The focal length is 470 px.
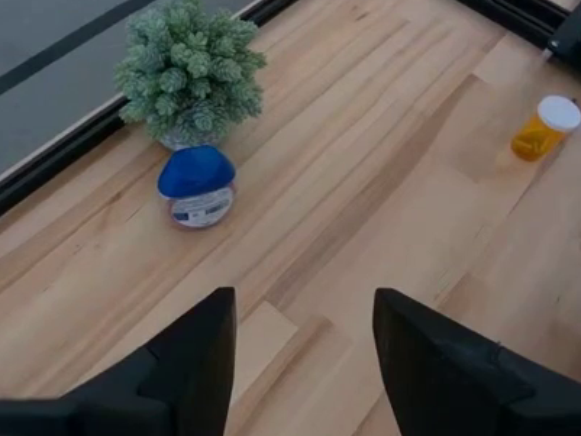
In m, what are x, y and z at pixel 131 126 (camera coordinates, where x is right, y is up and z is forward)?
(-0.181, 0.103, 0.525)

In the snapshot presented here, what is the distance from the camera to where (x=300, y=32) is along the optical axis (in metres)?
0.634

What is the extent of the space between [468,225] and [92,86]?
1506mm

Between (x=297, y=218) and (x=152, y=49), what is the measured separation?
8.45 inches

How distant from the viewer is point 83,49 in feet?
5.637

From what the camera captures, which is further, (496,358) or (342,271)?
(342,271)

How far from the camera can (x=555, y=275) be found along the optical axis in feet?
1.654

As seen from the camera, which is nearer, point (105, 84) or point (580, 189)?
point (580, 189)

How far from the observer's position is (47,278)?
43.0 centimetres

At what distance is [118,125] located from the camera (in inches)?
20.40

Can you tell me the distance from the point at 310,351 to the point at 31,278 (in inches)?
10.68

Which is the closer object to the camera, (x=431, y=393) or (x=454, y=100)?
(x=431, y=393)

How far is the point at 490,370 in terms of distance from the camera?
6.9 cm

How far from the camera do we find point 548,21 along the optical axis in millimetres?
696

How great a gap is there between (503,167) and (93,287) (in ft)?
1.553

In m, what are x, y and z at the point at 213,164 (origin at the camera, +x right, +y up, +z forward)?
(-0.068, 0.046, 0.408)

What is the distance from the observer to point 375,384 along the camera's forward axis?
0.425 m

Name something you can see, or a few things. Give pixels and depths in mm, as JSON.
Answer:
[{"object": "small orange bottle", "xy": [542, 128], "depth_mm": 533}]
